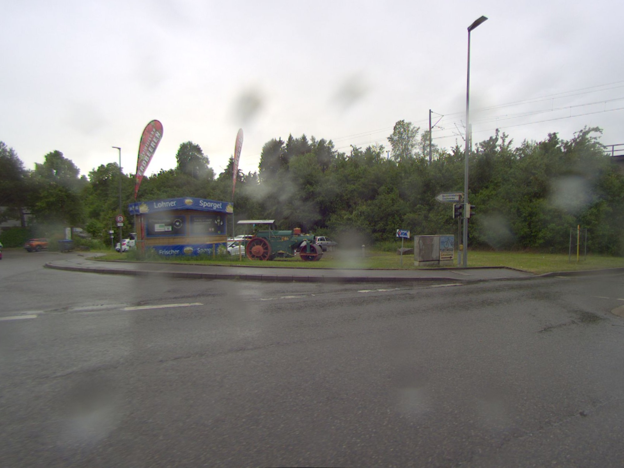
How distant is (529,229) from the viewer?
31304 millimetres

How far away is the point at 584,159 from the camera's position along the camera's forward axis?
3114 centimetres

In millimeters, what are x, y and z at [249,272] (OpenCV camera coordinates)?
(-2057, 1211, 12465)

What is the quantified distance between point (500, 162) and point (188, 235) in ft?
109

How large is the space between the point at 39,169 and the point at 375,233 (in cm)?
4937

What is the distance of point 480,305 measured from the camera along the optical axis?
8195 millimetres

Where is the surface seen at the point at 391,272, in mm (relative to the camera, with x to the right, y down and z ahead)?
(2799, 1301, 13512)

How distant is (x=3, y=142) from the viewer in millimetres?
55706

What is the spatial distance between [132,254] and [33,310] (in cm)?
1030

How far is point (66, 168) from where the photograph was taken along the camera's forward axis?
185ft

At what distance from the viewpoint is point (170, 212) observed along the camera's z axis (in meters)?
18.2

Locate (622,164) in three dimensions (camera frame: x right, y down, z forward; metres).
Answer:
(29.68, -6.38, 37.21)

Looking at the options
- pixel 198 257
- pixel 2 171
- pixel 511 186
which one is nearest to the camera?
pixel 198 257

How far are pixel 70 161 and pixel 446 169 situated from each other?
52790 mm

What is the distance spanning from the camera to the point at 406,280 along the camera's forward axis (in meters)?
13.2

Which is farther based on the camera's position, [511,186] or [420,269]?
[511,186]

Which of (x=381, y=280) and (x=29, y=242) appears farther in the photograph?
(x=29, y=242)

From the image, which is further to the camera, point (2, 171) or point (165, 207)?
point (2, 171)

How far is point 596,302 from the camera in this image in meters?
8.07

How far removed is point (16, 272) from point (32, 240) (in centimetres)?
4148

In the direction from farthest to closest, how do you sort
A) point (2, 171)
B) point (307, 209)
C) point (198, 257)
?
1. point (2, 171)
2. point (307, 209)
3. point (198, 257)

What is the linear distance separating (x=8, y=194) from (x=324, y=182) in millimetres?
46607

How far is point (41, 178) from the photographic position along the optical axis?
5328 centimetres
